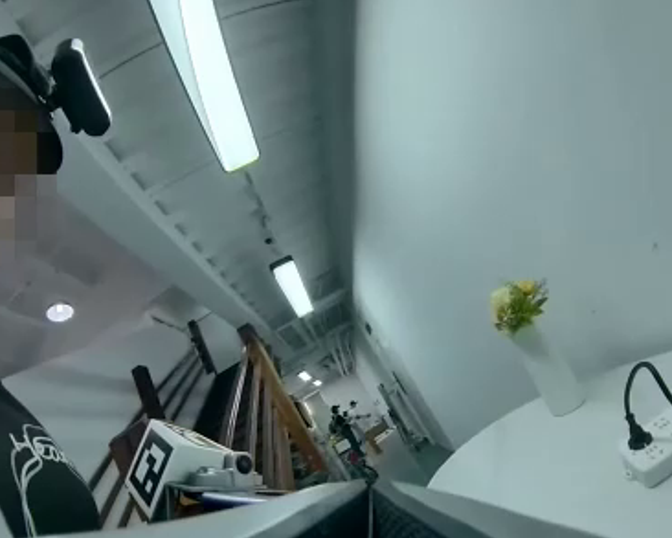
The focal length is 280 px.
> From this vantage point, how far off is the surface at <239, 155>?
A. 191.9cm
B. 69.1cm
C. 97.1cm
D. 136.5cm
D
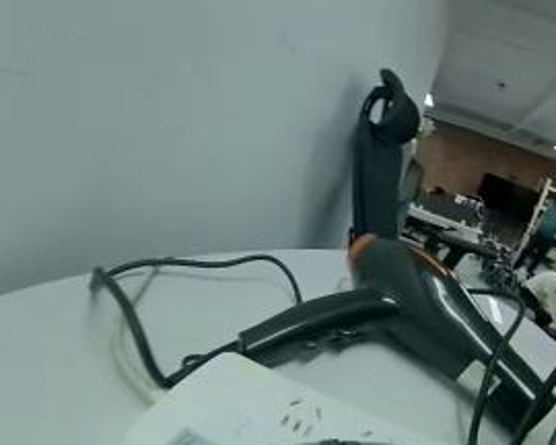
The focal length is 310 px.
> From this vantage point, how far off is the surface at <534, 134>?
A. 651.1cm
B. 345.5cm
B
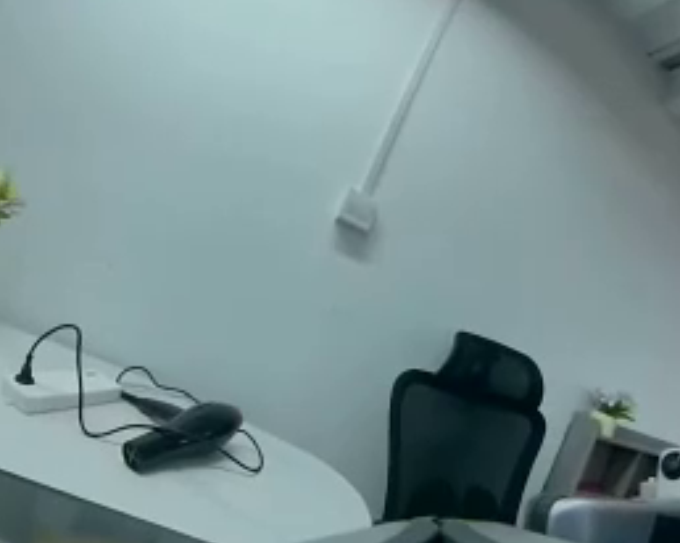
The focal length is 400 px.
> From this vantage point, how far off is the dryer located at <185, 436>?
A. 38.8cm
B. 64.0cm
B
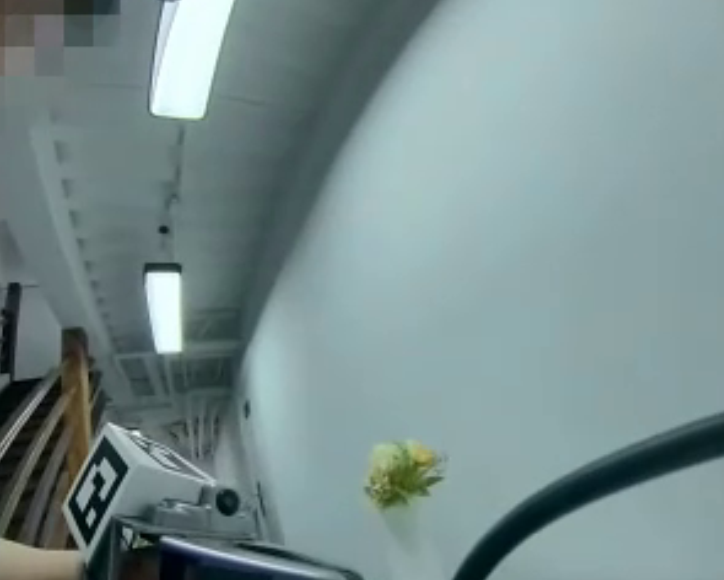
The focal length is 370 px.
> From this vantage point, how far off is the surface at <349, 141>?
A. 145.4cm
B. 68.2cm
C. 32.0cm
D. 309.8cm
A
